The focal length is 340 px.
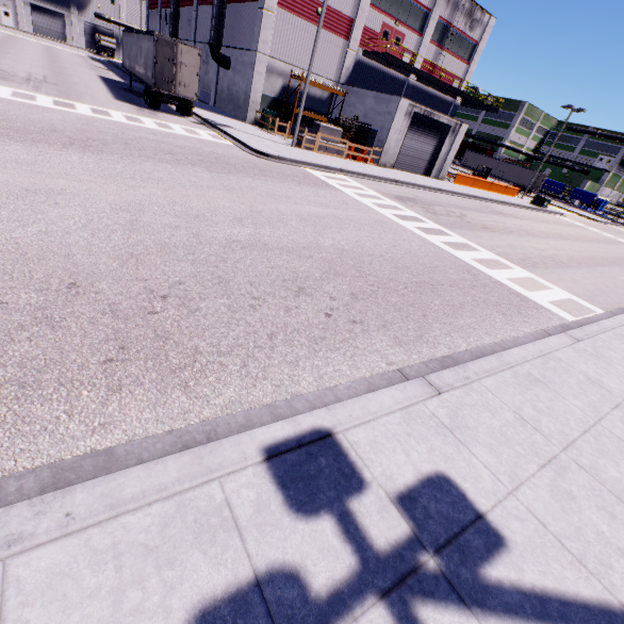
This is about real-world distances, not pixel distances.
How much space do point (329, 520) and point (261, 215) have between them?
832 centimetres

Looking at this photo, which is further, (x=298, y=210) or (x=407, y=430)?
(x=298, y=210)

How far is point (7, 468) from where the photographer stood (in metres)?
2.65

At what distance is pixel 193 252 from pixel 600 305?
12.9 m

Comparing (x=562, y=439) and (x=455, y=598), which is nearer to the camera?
(x=455, y=598)

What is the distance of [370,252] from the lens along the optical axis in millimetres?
9453

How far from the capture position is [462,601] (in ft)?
8.20

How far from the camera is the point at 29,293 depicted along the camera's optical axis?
4.37 meters

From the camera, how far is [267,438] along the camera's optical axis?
10.4 ft

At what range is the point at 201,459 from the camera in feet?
9.29

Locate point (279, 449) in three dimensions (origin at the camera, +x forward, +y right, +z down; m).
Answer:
(3.11, -0.30, 1.26)

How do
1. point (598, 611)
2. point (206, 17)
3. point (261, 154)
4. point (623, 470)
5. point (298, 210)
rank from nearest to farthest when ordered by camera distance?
point (598, 611) → point (623, 470) → point (298, 210) → point (261, 154) → point (206, 17)

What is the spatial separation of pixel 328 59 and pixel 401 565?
1373 inches

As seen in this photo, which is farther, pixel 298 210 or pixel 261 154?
pixel 261 154

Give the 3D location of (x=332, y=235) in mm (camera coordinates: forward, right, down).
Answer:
(9839, 598, -2200)

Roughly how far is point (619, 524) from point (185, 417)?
4.54 metres

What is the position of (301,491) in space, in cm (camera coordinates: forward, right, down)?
(286, -9, 150)

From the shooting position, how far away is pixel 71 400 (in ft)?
10.7

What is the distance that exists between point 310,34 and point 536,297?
1104 inches

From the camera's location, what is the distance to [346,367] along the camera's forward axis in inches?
191

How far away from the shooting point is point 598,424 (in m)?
4.92

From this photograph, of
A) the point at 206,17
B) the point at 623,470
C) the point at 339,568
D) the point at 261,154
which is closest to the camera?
the point at 339,568

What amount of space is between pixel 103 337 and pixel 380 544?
368 centimetres
